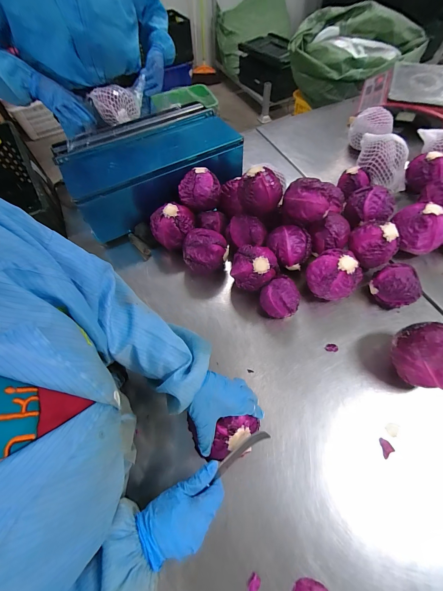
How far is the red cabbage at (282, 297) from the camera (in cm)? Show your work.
Endpoints: (281, 275), (281, 319)
Real span ~ 10.6 cm
Span in the image = 319 - 275 = 44 px
Focal length ~ 250 px
Depth = focal length * real span / span in the image = 250 * 10.6 / 44 = 60.2 cm
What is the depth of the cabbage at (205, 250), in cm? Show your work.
Endpoints: (182, 250), (228, 250)
Real span ~ 12.3 cm
Span in the image = 228 - 182 = 46 px
Depth = focal length * real span / span in the image = 250 * 12.3 / 46 = 66.8 cm
